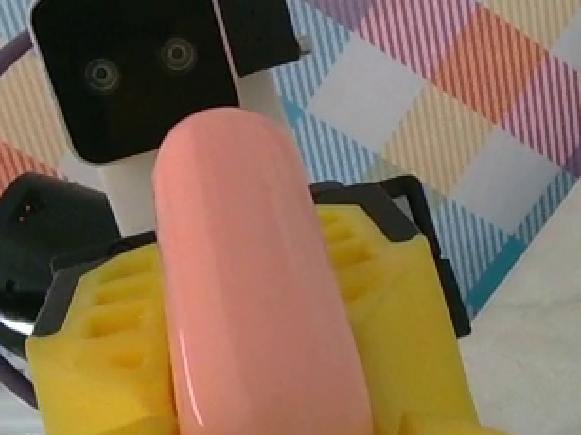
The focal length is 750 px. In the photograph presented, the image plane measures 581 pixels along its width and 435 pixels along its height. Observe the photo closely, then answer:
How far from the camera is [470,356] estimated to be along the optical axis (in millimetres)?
728

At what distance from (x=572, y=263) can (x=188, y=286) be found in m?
0.629

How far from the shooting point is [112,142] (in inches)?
6.74

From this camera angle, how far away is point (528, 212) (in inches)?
30.81

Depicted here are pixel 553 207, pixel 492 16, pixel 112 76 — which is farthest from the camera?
pixel 553 207

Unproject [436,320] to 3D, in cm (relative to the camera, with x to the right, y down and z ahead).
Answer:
(2.4, 1.7, 12.4)

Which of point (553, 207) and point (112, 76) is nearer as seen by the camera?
point (112, 76)

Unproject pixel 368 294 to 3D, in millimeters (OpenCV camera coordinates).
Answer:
(12, 12, 117)

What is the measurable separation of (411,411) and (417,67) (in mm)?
632

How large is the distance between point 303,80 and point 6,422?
0.435 meters

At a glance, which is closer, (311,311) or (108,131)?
(311,311)

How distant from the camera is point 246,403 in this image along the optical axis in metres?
0.081

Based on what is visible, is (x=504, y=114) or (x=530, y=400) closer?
(x=530, y=400)

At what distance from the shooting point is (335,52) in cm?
70.0

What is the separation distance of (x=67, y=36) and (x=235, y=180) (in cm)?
8.6

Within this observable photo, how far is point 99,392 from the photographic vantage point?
0.106 m

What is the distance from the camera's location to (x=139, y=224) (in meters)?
0.184

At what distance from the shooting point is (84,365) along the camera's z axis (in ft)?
0.366

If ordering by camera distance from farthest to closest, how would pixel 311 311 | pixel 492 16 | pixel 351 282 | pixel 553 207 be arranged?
pixel 553 207 > pixel 492 16 > pixel 351 282 > pixel 311 311

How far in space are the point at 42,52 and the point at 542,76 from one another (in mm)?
655

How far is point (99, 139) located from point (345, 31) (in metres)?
0.555

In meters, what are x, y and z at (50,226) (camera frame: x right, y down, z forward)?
(-0.085, 0.003, 0.263)

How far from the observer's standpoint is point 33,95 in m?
0.686
